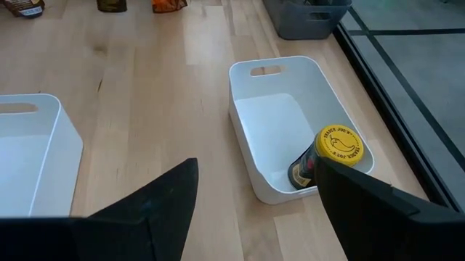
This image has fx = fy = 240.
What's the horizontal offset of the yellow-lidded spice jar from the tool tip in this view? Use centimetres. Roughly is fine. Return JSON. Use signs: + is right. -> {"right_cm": 10}
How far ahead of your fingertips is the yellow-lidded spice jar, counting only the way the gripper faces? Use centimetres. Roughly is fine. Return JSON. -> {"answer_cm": 13}
